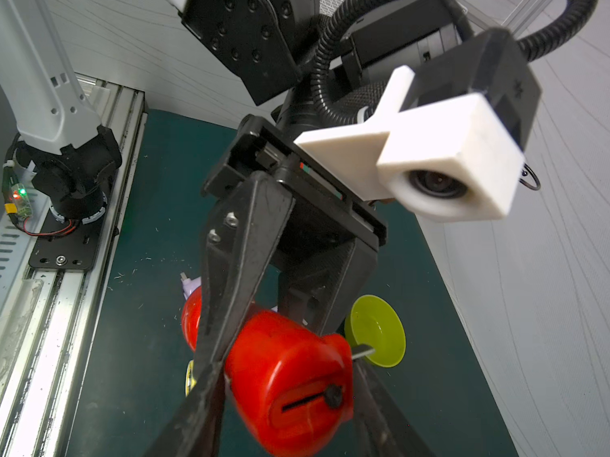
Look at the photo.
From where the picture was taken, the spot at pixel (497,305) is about 634 millimetres away.
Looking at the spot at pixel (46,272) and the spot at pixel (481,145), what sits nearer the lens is the spot at pixel (481,145).
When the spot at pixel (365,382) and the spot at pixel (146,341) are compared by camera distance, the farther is the spot at pixel (146,341).
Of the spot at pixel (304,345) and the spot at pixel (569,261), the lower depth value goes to the spot at pixel (304,345).
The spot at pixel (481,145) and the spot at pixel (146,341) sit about 424 millimetres from each other.
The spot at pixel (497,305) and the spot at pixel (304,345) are 700 millimetres apart.
